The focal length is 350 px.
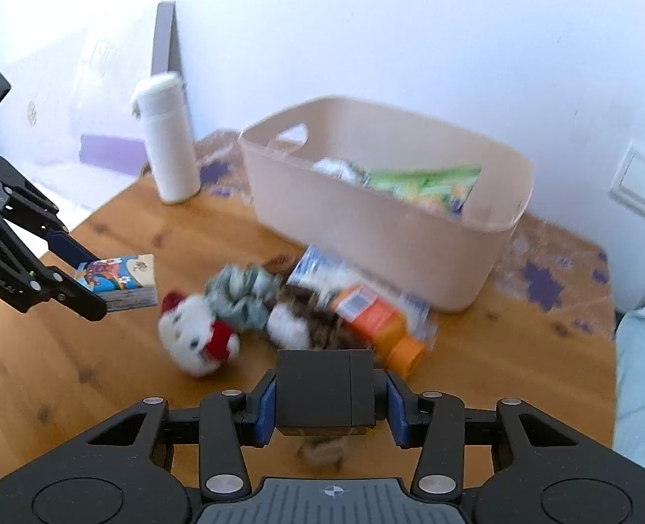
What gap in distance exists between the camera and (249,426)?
87 mm

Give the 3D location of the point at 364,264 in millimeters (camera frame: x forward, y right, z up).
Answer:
(327, 38, -2)

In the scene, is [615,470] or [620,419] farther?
[620,419]

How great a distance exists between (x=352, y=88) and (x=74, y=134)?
66.1cm

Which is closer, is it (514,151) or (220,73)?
(514,151)

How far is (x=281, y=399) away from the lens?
0.111 metres

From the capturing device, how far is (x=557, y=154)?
394 mm

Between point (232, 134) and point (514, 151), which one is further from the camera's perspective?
point (232, 134)

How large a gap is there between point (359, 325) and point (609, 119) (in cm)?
41.4

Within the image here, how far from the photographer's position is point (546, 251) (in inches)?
15.72

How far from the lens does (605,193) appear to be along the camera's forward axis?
1.241ft

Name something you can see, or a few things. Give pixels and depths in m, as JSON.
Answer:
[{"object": "Hello Kitty plush", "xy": [199, 339], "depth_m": 0.244}, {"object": "orange bottle", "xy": [379, 327], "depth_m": 0.248}, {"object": "black box", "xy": [325, 394], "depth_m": 0.111}, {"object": "pink bin", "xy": [384, 228], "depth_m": 0.285}, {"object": "white bottle", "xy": [167, 151], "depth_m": 0.396}]

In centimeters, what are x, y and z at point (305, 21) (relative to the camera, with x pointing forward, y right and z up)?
(44.8, -3.0, 35.8)

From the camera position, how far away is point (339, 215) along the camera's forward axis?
1.002 feet

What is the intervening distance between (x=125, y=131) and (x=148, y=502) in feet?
2.440

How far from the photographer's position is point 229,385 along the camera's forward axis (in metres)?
0.259

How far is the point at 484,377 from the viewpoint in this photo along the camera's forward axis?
0.269m

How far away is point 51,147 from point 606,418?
1.191 m
